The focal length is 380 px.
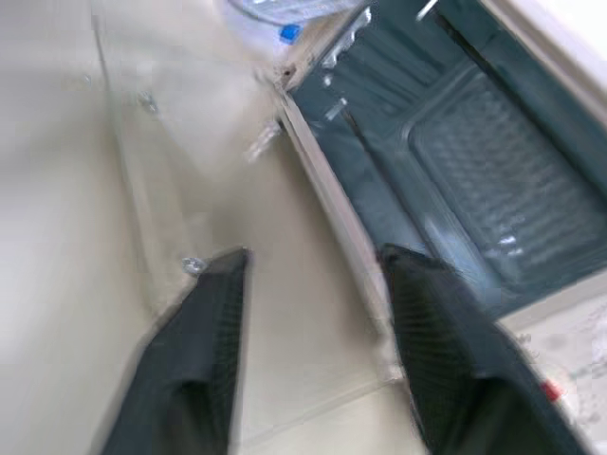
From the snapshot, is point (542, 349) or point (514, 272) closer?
point (542, 349)

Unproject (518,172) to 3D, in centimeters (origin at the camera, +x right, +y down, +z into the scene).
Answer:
(20.1, -5.1, 33.9)

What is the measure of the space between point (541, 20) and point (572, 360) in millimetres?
172

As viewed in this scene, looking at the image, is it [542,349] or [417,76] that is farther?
[417,76]

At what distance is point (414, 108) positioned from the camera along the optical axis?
0.395 metres

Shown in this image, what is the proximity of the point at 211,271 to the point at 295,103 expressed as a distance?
27.0 centimetres

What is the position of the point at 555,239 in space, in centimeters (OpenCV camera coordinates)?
(21.6, 1.0, 31.1)

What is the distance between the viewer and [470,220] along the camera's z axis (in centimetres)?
37.2

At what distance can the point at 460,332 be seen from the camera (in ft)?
0.198

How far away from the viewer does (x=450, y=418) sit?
0.206 feet

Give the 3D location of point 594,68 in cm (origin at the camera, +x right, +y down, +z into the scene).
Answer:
(14.0, -7.5, 17.5)

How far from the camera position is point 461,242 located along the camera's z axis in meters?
0.372

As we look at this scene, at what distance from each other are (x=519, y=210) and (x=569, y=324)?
0.596 ft

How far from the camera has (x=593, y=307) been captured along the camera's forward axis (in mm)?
176

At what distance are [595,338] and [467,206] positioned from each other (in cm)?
21.8

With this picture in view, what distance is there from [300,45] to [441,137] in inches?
6.77

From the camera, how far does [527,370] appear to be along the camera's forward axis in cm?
5.8

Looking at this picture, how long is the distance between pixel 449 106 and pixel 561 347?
0.270 metres

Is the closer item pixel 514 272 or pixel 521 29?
pixel 521 29

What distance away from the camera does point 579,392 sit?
17.8cm

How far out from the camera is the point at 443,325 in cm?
6.3
